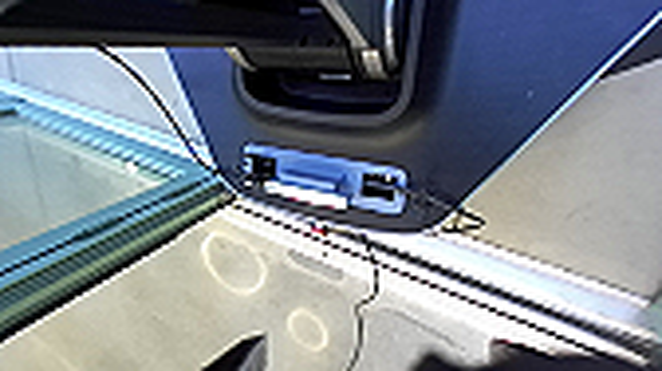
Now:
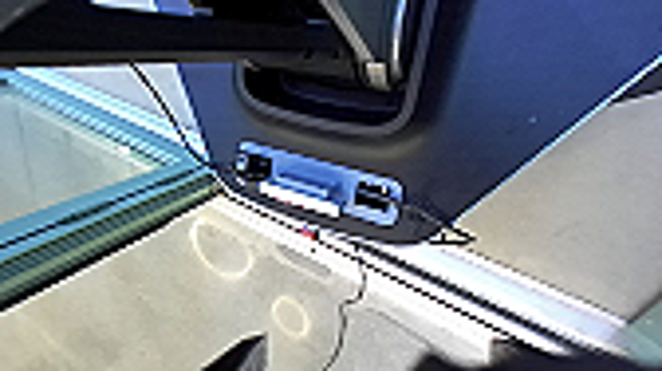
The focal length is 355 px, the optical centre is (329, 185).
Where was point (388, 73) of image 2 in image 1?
[383, 61]
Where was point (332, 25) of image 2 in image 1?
[325, 13]
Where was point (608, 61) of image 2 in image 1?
[601, 28]
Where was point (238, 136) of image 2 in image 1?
[241, 139]
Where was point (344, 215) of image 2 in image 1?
[352, 207]
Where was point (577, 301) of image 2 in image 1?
[595, 285]
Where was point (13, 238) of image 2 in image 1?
[27, 258]
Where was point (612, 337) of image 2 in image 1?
[635, 318]
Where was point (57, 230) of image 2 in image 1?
[67, 249]
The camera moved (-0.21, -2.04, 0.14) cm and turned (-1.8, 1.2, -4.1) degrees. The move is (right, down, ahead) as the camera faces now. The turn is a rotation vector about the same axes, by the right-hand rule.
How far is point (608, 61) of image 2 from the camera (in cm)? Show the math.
Same point in image 1: (601, 28)
Lens distortion: small
With the camera's turn undone = (601, 28) rotated by (1.8, -1.2, 4.1) degrees = (604, 37)
Disparity in y = 37 - 61 = -24 px
Pixels from centre = 37 - 185 = -148 px
Depth = (focal length · move down - pixels from centre · move ahead) / disparity = (355 · (-2.04) - (-148) · 0.14) / (-24) = (-724.2 - (-20.72)) / (-24) = -703.48 / (-24) = 29.3 cm
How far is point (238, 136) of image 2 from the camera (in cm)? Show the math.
Same point in image 1: (241, 139)
Lens distortion: small
With the camera's turn undone = (241, 139) rotated by (1.8, -1.2, 4.1) degrees = (237, 121)
Disparity in y = 121 - 136 = -15 px
Pixels from centre = 121 - 185 = -64 px
Depth = (focal length · move down - pixels from centre · move ahead) / disparity = (355 · (-2.04) - (-64) · 0.14) / (-15) = (-724.2 - (-8.96)) / (-15) = -715.24 / (-15) = 47.7 cm
